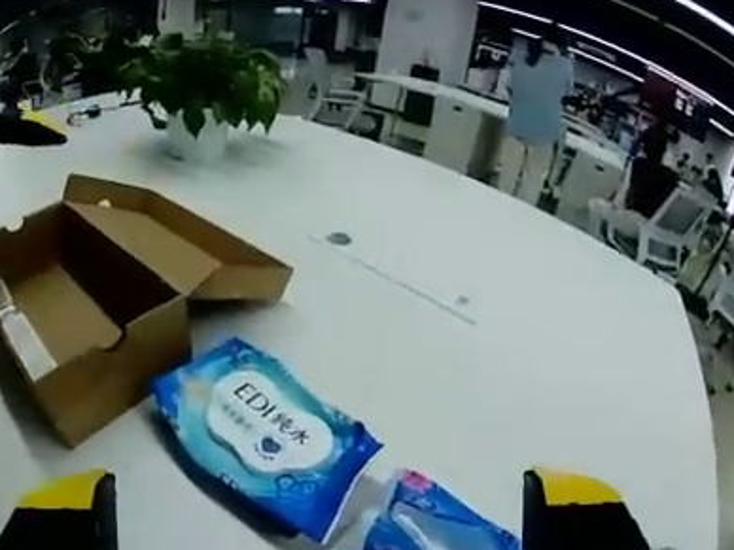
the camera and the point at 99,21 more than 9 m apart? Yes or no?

No.

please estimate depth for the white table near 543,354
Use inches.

19.3 in.

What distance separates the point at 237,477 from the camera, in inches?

9.7 in.

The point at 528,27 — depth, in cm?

486.3 cm.

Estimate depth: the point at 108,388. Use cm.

26.7 cm.

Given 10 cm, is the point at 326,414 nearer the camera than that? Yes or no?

No.

